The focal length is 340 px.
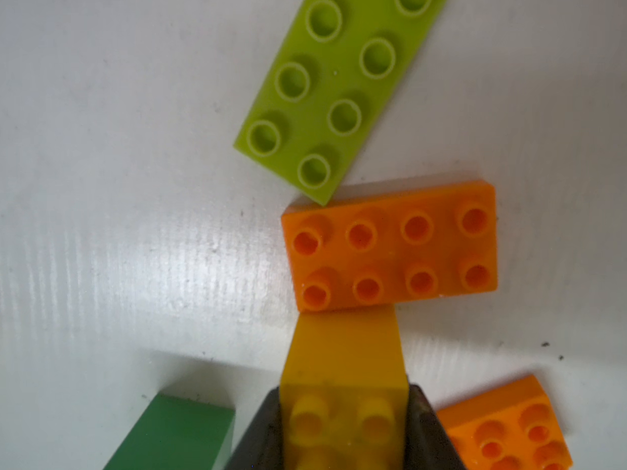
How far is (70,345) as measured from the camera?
136 mm

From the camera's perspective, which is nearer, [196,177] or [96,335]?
[196,177]

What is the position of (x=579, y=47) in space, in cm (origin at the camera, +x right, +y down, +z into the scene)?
(8.0, -5.2, 9.5)

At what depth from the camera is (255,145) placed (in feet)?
0.32

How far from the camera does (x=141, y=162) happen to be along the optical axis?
0.371 feet

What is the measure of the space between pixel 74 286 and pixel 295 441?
9.7 centimetres

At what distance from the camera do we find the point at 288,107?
0.312 feet

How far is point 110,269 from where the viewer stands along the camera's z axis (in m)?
0.13

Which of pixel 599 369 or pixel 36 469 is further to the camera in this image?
pixel 36 469

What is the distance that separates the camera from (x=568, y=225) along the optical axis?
0.360ft

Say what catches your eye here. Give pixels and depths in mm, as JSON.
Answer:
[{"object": "yellow-orange brick", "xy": [343, 354], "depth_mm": 96}, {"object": "lime plate", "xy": [343, 58], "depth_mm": 91}, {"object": "orange brick", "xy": [390, 247], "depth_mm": 104}]

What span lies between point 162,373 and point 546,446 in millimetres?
146

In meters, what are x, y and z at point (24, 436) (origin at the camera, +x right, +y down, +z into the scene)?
(-0.117, 0.076, 0.149)

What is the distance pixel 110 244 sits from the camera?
12.3cm

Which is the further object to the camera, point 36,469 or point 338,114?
point 36,469

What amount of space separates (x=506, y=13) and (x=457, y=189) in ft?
0.17

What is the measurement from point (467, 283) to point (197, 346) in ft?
0.32

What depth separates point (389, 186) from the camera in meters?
0.11
